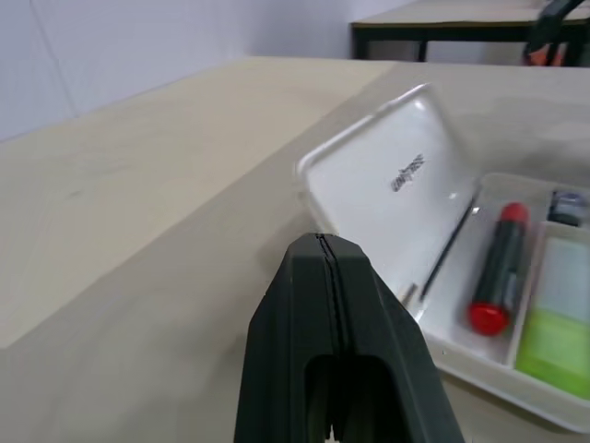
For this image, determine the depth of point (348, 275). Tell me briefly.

71 mm, roughly.

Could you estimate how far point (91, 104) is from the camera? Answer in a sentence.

It's 578 mm away.

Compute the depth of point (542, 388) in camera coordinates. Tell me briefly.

Close to 143 mm.

